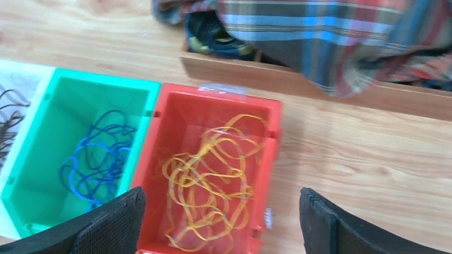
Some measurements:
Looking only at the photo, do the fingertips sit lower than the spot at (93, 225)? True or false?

False.

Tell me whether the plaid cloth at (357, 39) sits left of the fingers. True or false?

False.

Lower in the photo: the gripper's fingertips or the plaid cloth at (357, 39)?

The gripper's fingertips.

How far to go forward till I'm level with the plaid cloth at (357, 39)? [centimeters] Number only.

14.8

